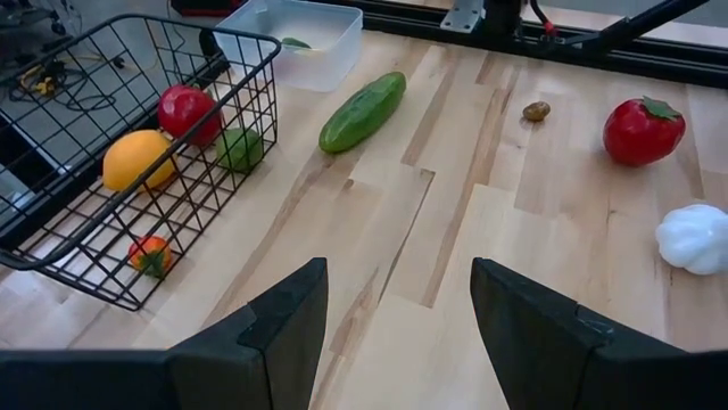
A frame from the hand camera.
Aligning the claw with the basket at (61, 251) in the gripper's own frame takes 19.1 cm left and 4.2 cm down.
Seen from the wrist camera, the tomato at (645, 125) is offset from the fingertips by 26.6 cm right.
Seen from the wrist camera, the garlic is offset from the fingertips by 26.0 cm right.
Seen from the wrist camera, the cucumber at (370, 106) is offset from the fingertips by 0.8 cm left.
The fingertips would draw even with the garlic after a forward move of 18.4 cm.
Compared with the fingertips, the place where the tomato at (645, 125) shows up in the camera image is higher.
